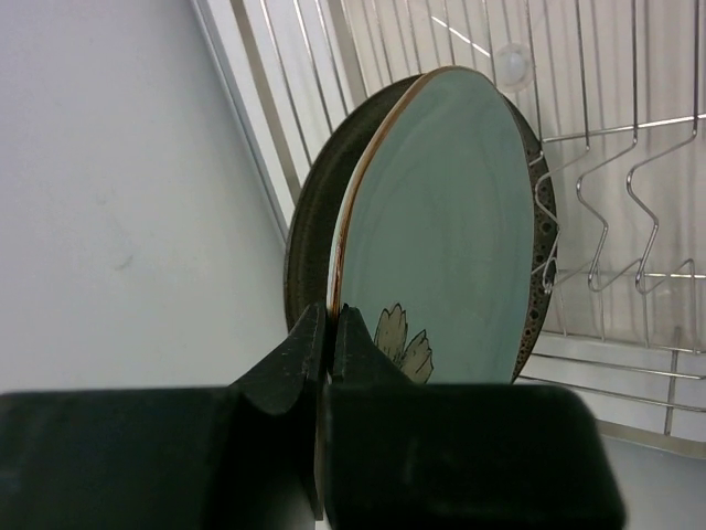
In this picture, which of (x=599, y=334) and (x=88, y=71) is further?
(x=88, y=71)

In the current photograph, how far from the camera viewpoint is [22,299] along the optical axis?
18.40 inches

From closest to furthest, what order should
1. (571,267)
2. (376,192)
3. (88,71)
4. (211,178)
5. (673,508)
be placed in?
(376,192)
(571,267)
(673,508)
(88,71)
(211,178)

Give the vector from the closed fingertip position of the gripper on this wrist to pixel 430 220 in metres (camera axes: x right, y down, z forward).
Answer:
(0.038, -0.037, 0.032)

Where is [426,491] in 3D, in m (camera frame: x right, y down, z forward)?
(0.005, 0.016, 0.029)

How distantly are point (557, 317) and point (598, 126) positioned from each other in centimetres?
17.6

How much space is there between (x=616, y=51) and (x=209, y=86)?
1.676 feet

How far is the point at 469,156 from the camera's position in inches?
7.61

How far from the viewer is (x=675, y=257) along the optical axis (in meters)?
0.33

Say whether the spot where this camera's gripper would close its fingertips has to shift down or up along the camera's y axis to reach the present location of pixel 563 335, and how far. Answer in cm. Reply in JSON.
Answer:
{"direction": "down", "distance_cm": 4.8}

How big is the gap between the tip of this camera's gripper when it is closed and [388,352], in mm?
33

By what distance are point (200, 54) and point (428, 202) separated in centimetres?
55.8

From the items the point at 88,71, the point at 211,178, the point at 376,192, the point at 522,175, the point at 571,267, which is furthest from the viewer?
the point at 211,178

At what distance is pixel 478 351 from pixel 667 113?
0.22 meters

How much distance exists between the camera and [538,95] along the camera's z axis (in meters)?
0.34

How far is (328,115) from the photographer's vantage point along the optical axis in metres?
0.49

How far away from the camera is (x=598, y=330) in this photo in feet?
1.27

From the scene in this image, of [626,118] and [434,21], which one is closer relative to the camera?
[626,118]

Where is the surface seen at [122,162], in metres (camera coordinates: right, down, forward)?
(-0.292, -0.128, 0.535)

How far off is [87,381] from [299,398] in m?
0.55

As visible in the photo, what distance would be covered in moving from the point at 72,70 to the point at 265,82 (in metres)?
0.29

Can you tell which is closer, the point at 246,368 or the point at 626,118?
the point at 626,118

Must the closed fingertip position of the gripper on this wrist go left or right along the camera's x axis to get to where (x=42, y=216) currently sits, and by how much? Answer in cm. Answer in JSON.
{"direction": "left", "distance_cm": 34.5}

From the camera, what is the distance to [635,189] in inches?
12.84

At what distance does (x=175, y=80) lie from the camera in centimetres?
57.8

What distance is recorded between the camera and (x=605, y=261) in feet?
1.18

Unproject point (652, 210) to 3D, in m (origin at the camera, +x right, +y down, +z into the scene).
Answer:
(0.224, -0.042, 0.324)
